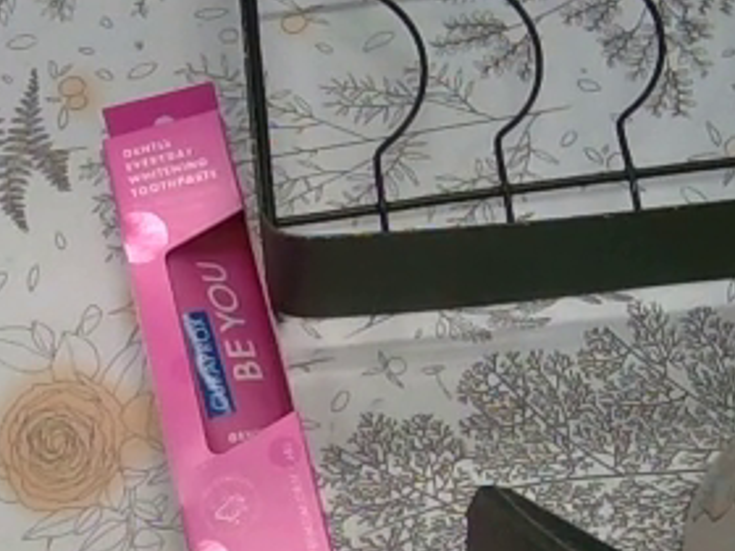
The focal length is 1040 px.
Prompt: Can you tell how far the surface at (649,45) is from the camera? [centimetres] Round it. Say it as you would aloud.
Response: Thirty-six centimetres

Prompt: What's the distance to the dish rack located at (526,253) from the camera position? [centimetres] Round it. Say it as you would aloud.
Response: Twenty-six centimetres

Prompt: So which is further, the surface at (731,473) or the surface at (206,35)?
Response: The surface at (206,35)

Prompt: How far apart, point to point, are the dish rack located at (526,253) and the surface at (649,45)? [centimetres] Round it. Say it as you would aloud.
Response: Thirteen centimetres

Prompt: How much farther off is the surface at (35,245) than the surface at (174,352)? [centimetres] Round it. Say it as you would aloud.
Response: Five centimetres

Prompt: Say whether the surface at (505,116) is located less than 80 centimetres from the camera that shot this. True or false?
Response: True

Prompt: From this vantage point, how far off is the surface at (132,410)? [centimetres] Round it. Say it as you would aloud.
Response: Thirty centimetres

